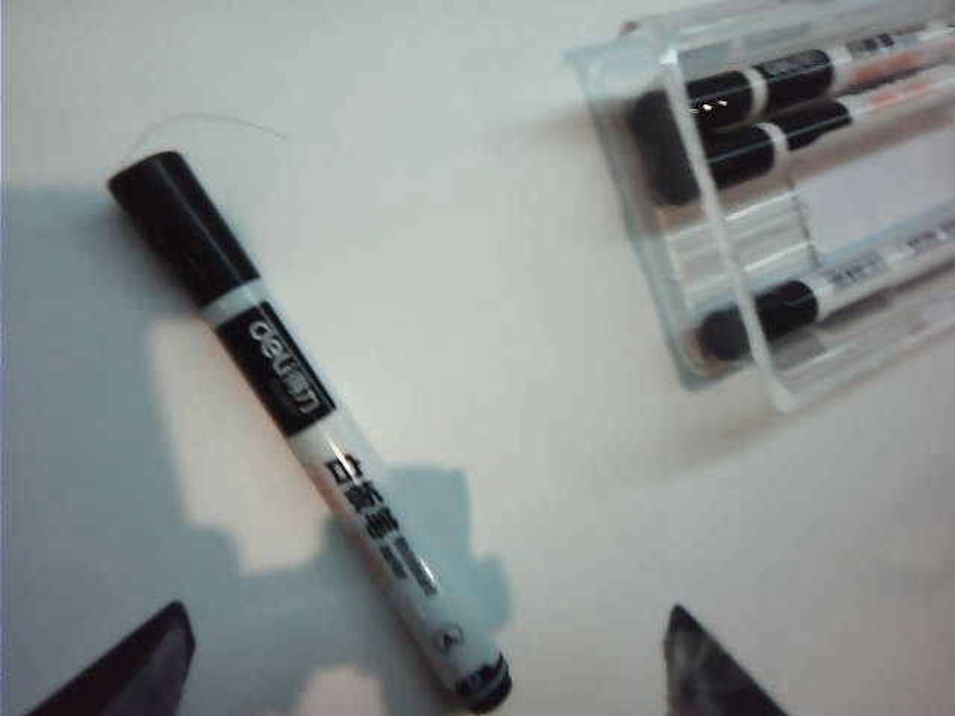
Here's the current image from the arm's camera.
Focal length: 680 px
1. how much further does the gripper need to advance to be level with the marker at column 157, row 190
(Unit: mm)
73 mm.
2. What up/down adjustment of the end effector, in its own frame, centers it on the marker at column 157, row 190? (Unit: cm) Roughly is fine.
4 cm up.
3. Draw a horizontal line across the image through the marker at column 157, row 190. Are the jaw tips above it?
No.
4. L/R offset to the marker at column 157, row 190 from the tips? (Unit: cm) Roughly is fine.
6 cm to the left.
